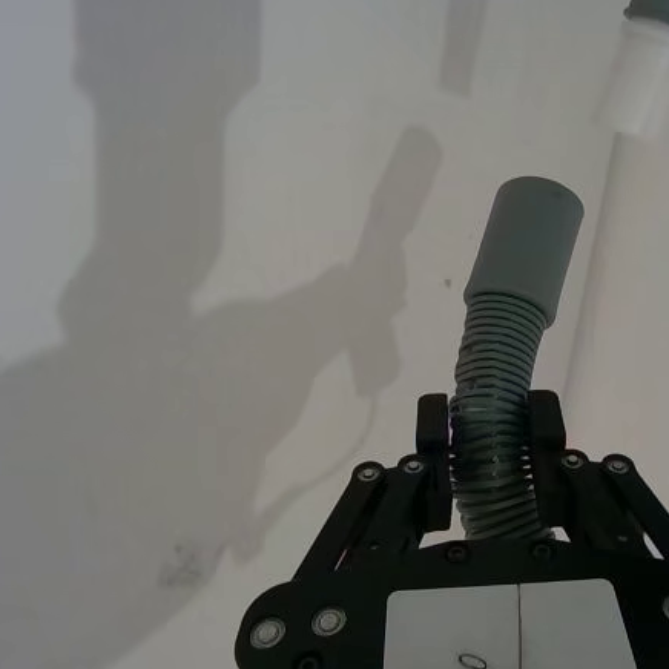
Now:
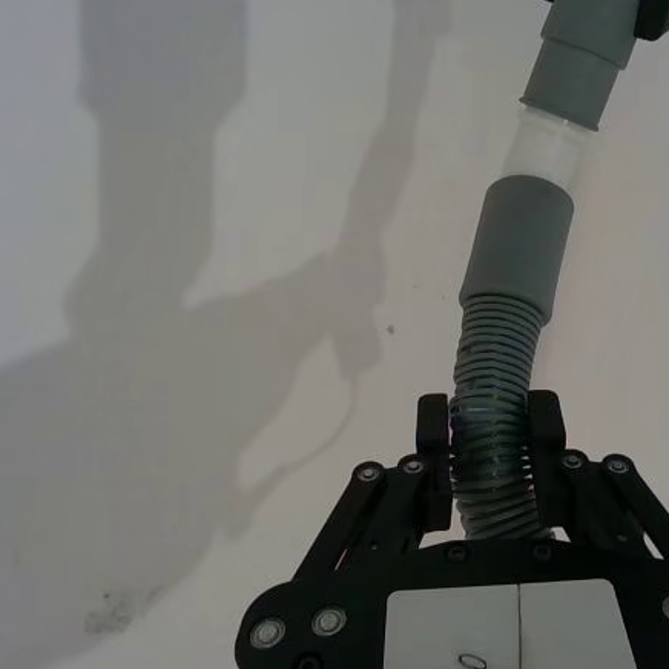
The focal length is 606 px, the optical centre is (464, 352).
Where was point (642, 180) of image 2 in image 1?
out of view
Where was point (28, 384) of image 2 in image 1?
[100, 327]
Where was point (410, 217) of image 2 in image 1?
[477, 159]
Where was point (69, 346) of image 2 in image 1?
[140, 287]
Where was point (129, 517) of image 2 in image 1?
[202, 469]
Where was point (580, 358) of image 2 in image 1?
[647, 311]
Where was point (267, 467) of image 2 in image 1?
[336, 420]
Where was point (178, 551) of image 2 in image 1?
[250, 505]
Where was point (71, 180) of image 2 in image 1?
[139, 108]
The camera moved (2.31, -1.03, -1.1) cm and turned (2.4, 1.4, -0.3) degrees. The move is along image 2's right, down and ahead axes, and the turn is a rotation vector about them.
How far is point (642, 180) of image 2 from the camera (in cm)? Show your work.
Match in image 1: out of view, so can't triangulate
Depth by eye ≈ 30.4 cm
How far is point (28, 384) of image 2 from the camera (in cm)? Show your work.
Match in image 1: (100, 327)
Lens distortion: too large to triangulate
Depth by eye ≈ 18.2 cm
